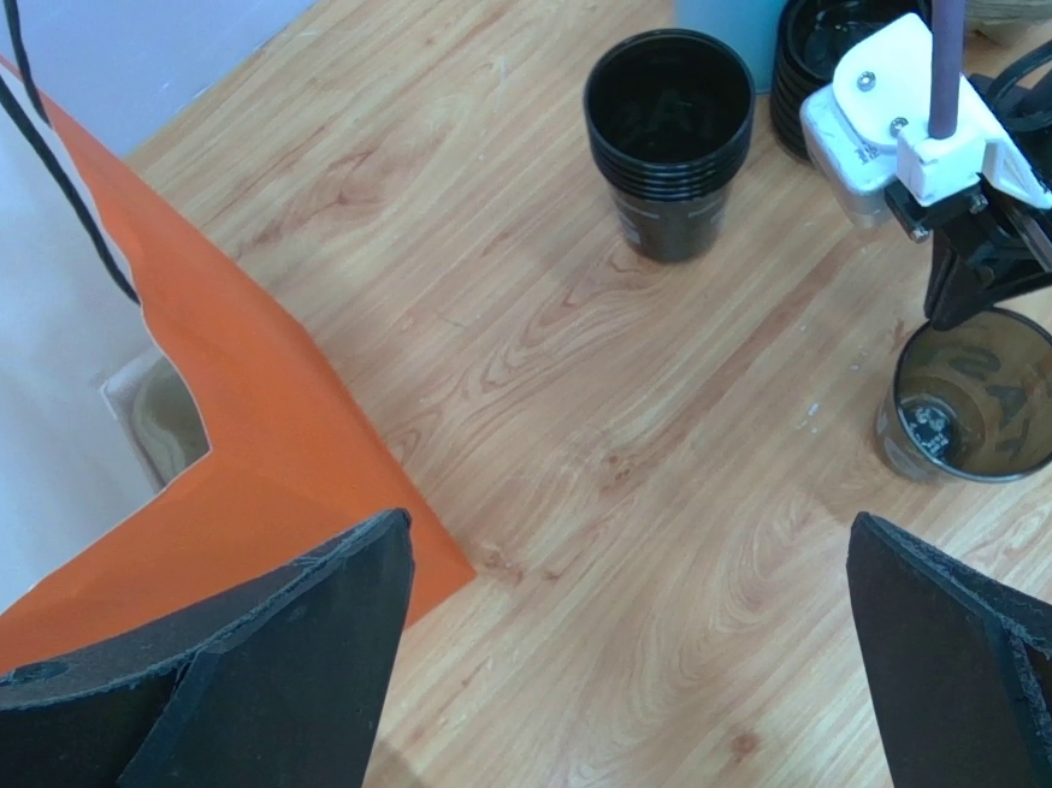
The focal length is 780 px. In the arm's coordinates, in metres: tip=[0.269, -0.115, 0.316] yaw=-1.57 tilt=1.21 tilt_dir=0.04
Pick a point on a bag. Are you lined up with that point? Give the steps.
Bag: at (116, 437)
Where the gripper would land if it went straight down: (678, 655)
Offset right in the image ≈ -0.321 m
Offset up in the image ≈ 0.114 m
Image right, in the arm's axes = (cos(yaw), sin(yaw)) = (cos(-1.57), sin(-1.57)) = (0.001, -1.000)
Image up, in the arm's axes = (-sin(yaw), cos(yaw)) = (1.000, 0.001)
Move = offset right · image right + offset up · image up = -0.321 · (0.001, -1.000) + 0.114 · (1.000, 0.001) = (0.114, 0.321) m
Goal = tip + move = (0.269, -0.115) + (0.114, 0.321) = (0.383, 0.206) m
Length of the move = √(0.114² + 0.321²) = 0.341 m
Lined up (within 0.02 m)? 0.341 ≥ 0.02, so no
